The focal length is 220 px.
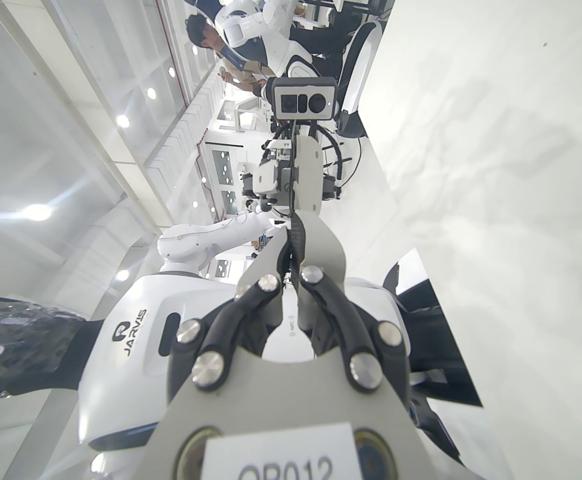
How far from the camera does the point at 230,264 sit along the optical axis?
548.0 cm

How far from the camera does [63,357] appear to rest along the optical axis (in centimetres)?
37.6

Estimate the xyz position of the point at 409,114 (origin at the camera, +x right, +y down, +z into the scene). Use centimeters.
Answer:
(17.1, -16.9, 30.2)

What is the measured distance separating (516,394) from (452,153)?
22.1cm

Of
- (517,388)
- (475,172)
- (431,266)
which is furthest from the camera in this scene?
(431,266)

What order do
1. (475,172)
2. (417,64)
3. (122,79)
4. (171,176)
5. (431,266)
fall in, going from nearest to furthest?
(475,172), (431,266), (417,64), (122,79), (171,176)

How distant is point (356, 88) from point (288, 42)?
20.94 inches

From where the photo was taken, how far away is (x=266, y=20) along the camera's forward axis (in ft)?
3.833

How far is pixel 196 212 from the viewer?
6138 mm

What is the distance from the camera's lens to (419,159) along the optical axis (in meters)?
0.275

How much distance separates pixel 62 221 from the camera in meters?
3.074

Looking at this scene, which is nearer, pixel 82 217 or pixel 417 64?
pixel 417 64

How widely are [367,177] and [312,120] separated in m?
1.964

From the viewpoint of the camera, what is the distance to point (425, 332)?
26.04 inches

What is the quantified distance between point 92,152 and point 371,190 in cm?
448.1

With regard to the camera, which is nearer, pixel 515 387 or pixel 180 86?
pixel 515 387

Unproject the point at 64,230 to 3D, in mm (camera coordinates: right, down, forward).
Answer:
(-3584, 18, 3122)

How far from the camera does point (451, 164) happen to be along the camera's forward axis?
226 millimetres

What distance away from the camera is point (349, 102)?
1534mm

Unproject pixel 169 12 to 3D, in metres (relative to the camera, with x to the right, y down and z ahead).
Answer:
(-2.558, -4.428, 4.107)

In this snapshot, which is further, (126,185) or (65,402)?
(126,185)

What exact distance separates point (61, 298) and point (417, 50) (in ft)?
15.870

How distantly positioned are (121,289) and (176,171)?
2861 mm
